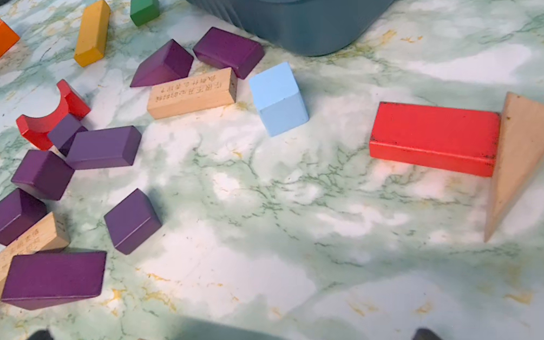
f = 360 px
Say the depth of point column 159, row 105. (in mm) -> I'd estimate 283 mm.
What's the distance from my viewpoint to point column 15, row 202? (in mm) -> Approximately 252 mm.
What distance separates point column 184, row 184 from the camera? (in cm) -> Roughly 25.4 cm.
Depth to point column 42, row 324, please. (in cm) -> About 22.8 cm.
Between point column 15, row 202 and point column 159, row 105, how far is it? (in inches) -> Around 5.1 in.
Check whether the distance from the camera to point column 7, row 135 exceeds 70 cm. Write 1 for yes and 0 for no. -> 0
